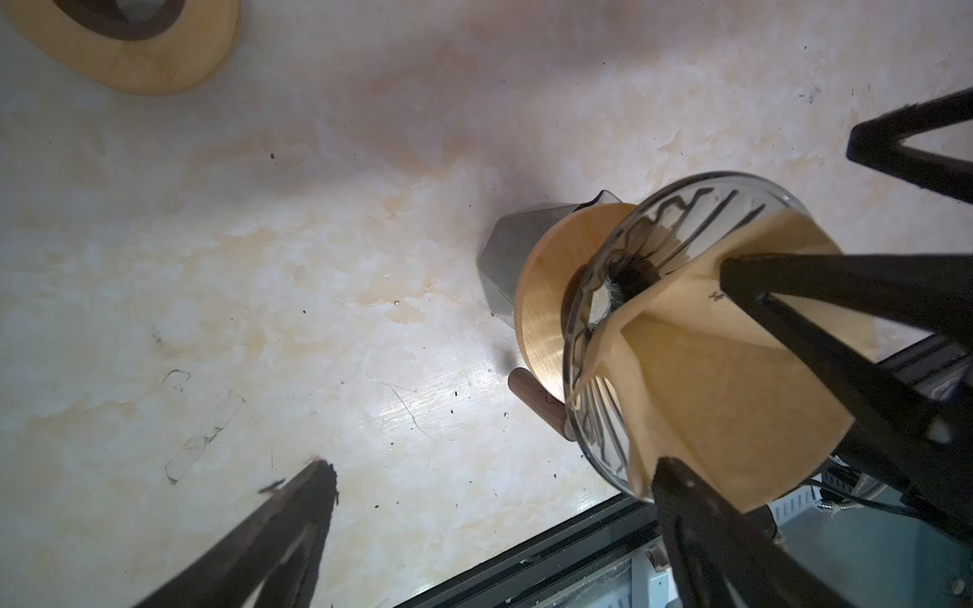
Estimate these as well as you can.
[request] If the brown paper coffee filter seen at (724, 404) got shoved away from the round wooden collar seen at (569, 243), would it move to the right from the camera's view?
[reply] Yes
[request] If the goal is to get the brown paper coffee filter nearer the photo's vertical midline, should I tap its left or right side?
[reply] Right
